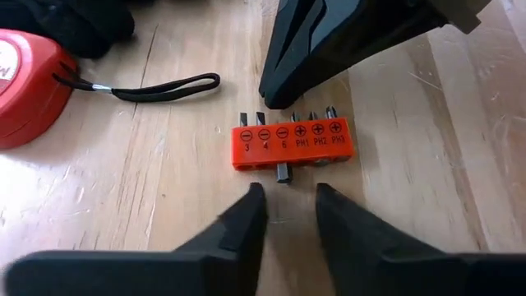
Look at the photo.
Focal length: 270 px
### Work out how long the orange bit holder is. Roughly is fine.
about 0.05 metres

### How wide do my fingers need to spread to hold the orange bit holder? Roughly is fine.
about 0.02 metres

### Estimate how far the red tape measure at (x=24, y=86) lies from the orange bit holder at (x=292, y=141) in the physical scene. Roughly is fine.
about 0.12 metres

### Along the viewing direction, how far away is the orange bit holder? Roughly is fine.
about 0.11 metres

